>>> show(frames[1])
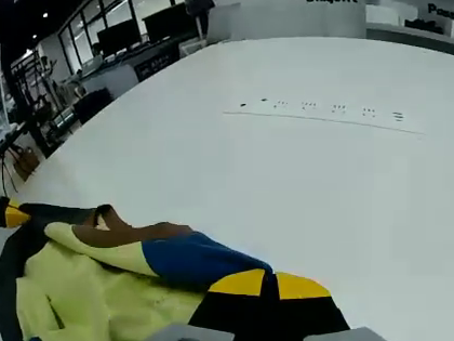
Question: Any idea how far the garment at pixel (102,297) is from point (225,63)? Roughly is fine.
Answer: Measured point to point, the garment at pixel (102,297) and point (225,63) are 61 cm apart.

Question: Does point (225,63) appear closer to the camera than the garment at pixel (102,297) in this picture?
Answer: No

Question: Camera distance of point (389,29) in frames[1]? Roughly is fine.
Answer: The image puts point (389,29) in frames[1] at a depth of 114 cm.

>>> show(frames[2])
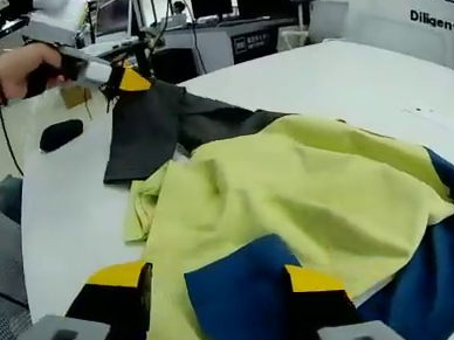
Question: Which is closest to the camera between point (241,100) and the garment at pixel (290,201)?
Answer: Out of point (241,100) and the garment at pixel (290,201), closest to the camera is the garment at pixel (290,201).

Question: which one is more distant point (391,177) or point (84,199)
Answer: Out of point (391,177) and point (84,199), the one further from the camera is point (84,199).

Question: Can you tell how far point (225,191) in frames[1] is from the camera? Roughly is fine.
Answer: The distance between the lens and point (225,191) in frames[1] is 22 cm.

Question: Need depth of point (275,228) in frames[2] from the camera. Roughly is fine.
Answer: Point (275,228) in frames[2] sits 18 cm from the camera.

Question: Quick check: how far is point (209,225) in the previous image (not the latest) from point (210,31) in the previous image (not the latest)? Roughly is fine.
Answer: The 3D distance between point (209,225) in the previous image (not the latest) and point (210,31) in the previous image (not the latest) comes to 237 cm.

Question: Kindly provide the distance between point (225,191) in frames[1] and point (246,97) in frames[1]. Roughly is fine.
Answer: As the crow flies, point (225,191) in frames[1] to point (246,97) in frames[1] is 21 cm.

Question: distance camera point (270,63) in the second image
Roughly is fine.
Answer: Measured from the camera, point (270,63) in the second image is 63 cm away.

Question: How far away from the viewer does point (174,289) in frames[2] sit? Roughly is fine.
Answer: The distance from the camera to point (174,289) in frames[2] is 16 cm.

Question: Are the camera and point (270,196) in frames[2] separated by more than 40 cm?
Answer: No

